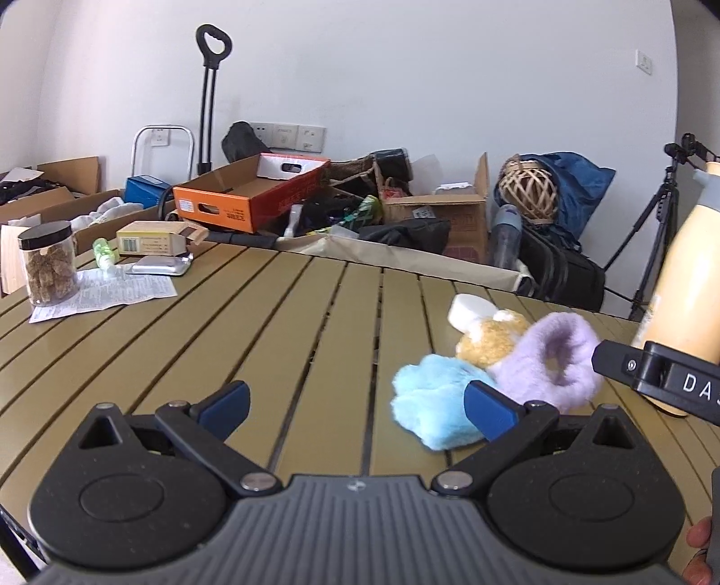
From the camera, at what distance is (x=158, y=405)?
21.9 centimetres

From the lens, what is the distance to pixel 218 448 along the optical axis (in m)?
0.071

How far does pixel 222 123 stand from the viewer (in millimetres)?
985

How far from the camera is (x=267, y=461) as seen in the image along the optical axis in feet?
0.650

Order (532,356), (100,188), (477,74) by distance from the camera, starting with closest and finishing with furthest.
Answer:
(532,356) → (477,74) → (100,188)

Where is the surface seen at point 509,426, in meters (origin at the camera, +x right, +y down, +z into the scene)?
(0.048, 0.041, 0.095)

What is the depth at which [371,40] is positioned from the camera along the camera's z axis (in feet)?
2.779

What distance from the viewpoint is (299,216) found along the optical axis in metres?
0.704

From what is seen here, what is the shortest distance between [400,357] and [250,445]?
0.177 meters

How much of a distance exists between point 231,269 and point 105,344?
23.7 centimetres

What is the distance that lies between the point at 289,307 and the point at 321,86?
2.890 ft

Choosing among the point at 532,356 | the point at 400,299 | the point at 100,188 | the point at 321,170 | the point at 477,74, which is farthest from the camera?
the point at 100,188

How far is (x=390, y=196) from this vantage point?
799 mm

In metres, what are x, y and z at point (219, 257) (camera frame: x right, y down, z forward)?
(-0.227, -0.071, 0.516)

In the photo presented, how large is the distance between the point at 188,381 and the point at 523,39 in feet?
4.272

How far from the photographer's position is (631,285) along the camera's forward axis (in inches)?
42.20

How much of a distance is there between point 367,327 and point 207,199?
449 millimetres

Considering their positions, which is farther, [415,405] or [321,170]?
[321,170]

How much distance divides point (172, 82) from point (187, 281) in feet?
3.404

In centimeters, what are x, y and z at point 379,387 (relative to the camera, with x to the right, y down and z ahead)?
(1.8, 7.6, 28.6)

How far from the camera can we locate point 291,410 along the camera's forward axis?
24.5cm

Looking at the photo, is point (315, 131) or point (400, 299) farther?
point (315, 131)

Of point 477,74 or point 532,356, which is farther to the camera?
point 477,74
